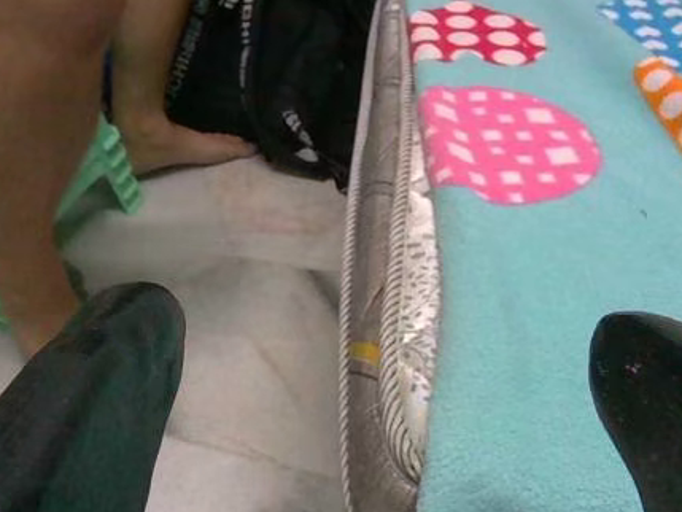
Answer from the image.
The spot at pixel (202, 271) appears at a camera distance of 92.5cm.
The spot at pixel (218, 2) appears at a camera distance of 102.8cm.
Looking through the camera, the spot at pixel (269, 38) is about 104.0cm away.
The estimated depth of the spot at pixel (155, 306) from the camera is 9.2cm.
Between the spot at pixel (166, 40) and the spot at pixel (261, 143), the one lying at greater depth is the spot at pixel (261, 143).
From the viewpoint of this photo, the spot at pixel (223, 178) is 108.4cm away.
